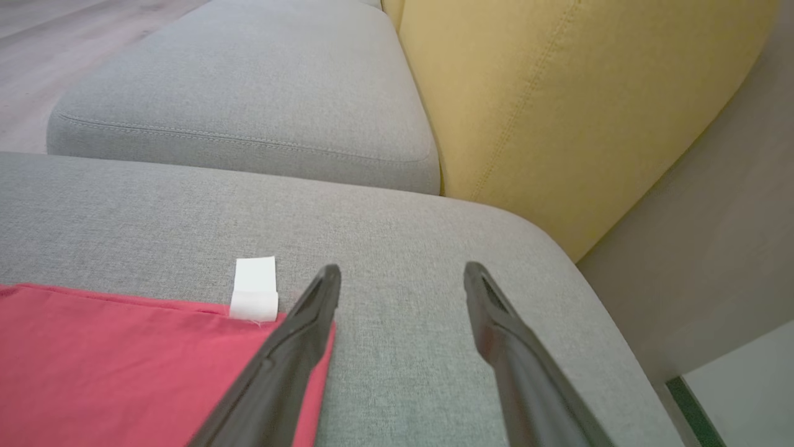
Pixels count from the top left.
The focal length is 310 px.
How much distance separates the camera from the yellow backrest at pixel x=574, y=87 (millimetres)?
around 344 millimetres
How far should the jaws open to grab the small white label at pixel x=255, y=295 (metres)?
around 0.026 metres
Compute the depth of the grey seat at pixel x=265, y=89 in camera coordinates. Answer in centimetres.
around 44.5 centimetres
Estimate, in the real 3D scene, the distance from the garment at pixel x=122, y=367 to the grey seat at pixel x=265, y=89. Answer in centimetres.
around 42.2 centimetres
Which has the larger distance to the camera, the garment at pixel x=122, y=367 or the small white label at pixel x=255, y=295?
the small white label
